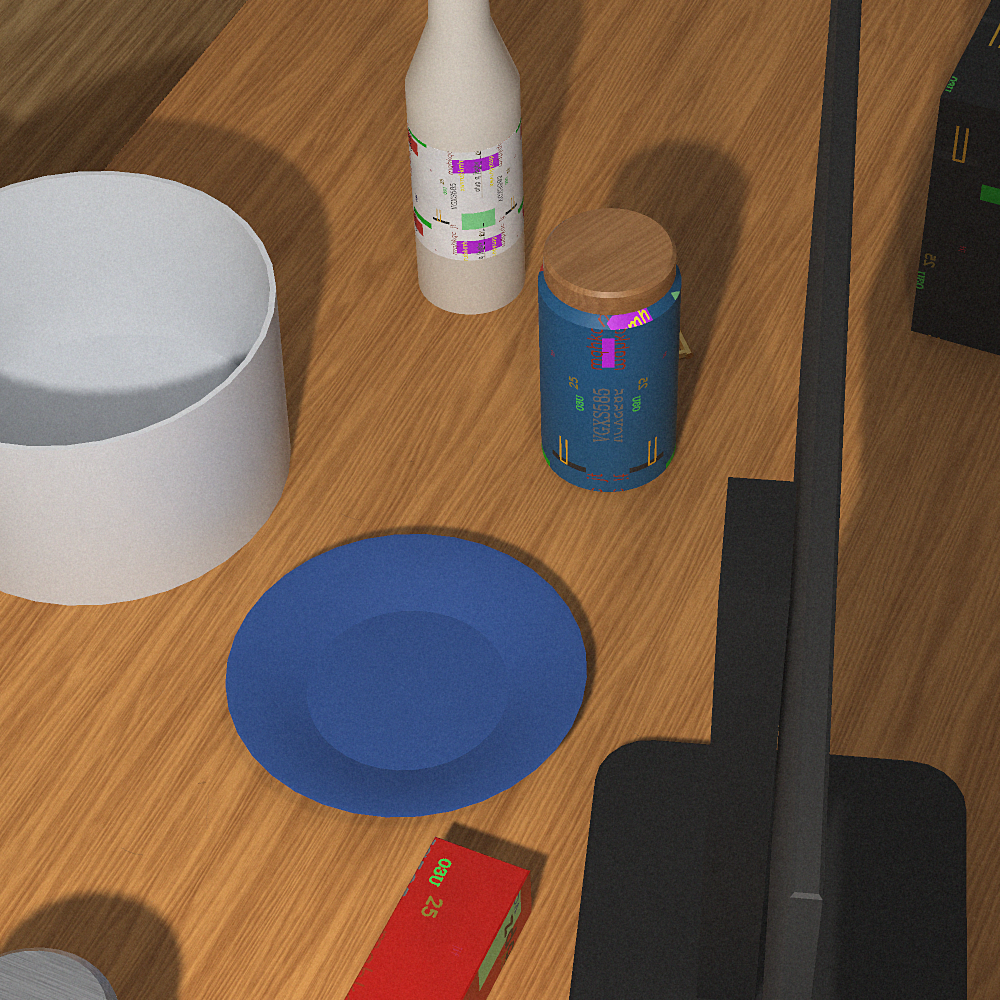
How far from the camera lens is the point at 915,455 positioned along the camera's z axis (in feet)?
4.316

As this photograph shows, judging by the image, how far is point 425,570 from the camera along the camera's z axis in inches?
49.40

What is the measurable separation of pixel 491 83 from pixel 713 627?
300mm

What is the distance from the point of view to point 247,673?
3.967 ft

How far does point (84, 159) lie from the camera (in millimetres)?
1838

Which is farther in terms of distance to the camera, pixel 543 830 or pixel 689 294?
pixel 689 294

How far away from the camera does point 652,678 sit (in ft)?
4.006

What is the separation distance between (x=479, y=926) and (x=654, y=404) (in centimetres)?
30.0

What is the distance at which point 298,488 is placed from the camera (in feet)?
4.304

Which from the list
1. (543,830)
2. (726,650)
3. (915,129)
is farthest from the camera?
(915,129)

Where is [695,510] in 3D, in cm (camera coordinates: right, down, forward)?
(10.0, 0.5, 129.4)

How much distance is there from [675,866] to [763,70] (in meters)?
0.588

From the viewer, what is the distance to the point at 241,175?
1482mm

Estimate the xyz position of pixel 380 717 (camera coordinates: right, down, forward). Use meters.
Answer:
(-0.057, 0.103, 1.204)

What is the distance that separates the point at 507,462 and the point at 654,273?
0.522 feet

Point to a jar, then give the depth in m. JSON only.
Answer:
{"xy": [609, 349], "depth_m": 1.221}

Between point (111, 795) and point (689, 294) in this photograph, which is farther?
point (689, 294)

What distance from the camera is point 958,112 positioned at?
126.1 centimetres
